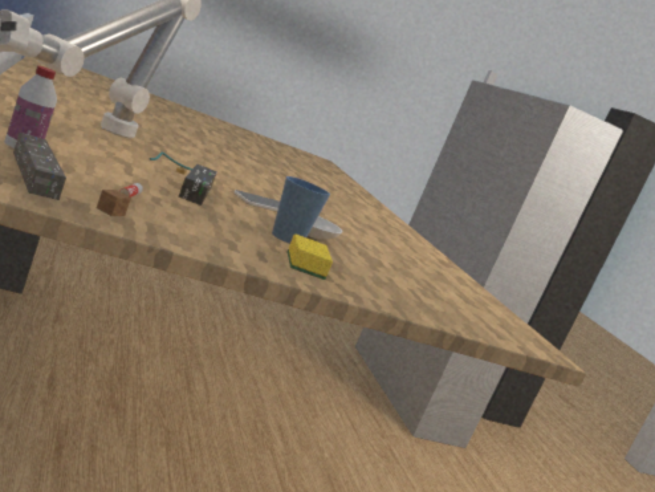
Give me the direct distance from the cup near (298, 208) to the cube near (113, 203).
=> 0.36 m.
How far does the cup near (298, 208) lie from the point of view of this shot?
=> 1.31 m.
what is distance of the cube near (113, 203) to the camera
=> 1.06 m.
